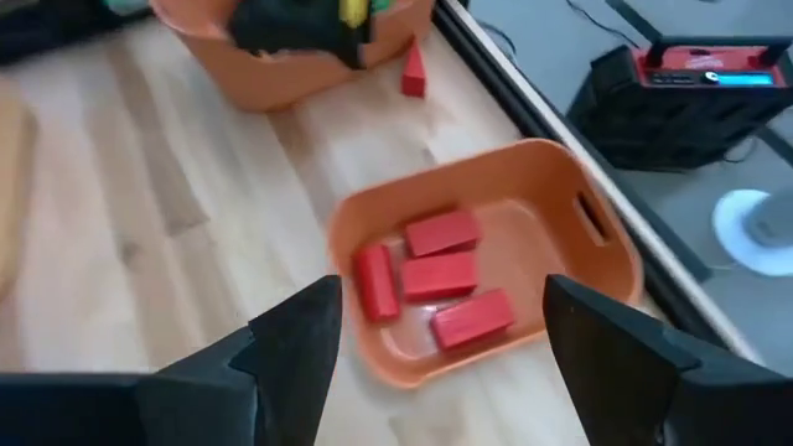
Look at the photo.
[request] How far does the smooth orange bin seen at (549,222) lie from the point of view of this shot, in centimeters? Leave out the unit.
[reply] 36.4
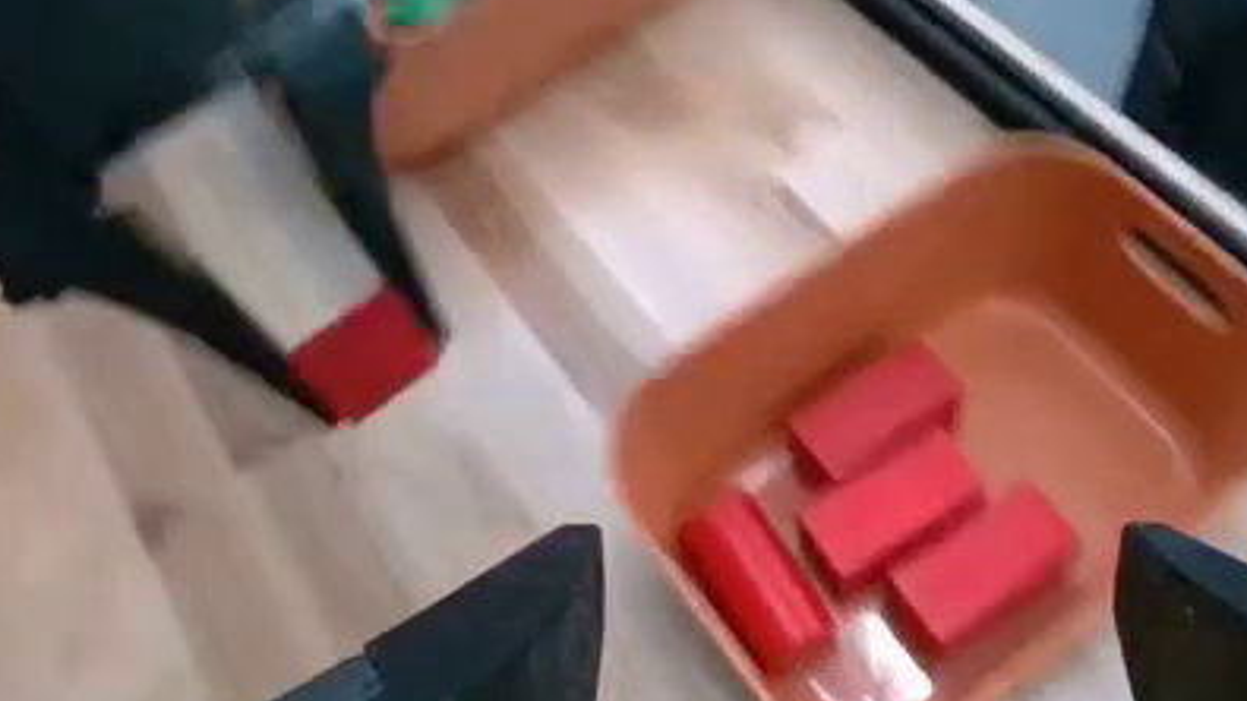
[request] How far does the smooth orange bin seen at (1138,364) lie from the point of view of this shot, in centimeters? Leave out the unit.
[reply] 39.1
